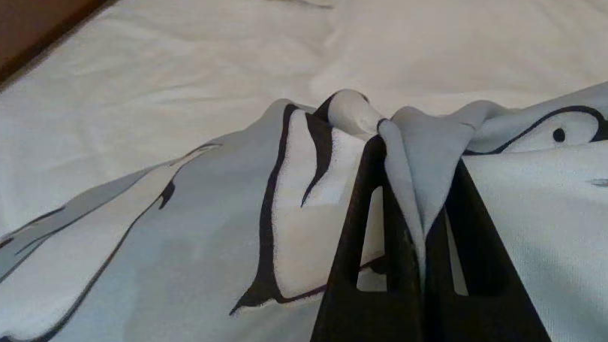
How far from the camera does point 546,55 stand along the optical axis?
2.281 feet

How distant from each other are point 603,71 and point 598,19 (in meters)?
0.08

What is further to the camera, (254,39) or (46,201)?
(254,39)

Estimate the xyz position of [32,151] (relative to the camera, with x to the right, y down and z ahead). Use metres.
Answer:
(-0.345, -0.025, 0.675)

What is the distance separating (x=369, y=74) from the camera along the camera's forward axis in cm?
73.5

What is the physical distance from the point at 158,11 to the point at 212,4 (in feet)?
0.34

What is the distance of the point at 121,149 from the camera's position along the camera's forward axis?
0.68m

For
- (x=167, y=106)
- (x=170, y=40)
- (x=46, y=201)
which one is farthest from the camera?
(x=170, y=40)

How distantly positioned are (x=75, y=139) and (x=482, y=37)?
23.18 inches

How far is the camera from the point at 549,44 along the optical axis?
692 millimetres

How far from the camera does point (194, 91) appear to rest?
793mm

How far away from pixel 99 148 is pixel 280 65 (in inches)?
12.68

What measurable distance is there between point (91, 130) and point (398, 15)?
470 millimetres

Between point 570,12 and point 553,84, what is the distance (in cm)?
11.4

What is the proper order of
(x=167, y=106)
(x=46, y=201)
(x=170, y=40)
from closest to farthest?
(x=46, y=201) → (x=167, y=106) → (x=170, y=40)

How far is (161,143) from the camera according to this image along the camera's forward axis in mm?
693

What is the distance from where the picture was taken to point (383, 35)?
2.409 feet

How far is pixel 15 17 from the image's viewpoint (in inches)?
69.36

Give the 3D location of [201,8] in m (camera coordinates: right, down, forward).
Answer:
(-0.199, -0.321, 0.998)

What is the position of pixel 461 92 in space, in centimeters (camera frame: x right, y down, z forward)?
(23.9, -11.9, 72.1)

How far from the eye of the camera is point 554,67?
2.285 feet

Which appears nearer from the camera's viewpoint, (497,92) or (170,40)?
(497,92)
